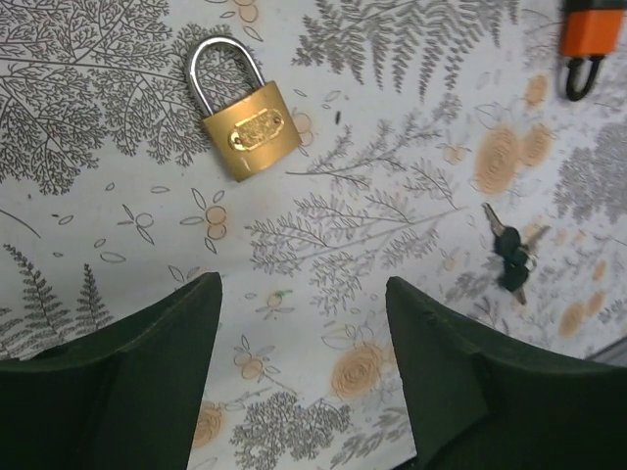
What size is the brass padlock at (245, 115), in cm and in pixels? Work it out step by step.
True size ≈ 5.7 cm
Endpoints: (207, 38), (270, 165)
Apparent size = √((270 − 207)² + (165 − 38)²) = 142 px
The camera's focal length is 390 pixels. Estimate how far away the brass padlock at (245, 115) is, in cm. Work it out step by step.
Depth = focal length × true size / apparent size = 390 × 5.7 / 142 = 15.7 cm
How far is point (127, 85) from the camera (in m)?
0.150
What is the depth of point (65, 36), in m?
0.137
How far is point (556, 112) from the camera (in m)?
0.278
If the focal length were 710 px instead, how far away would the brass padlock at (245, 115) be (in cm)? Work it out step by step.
Depth = focal length × true size / apparent size = 710 × 5.7 / 142 = 28.5 cm
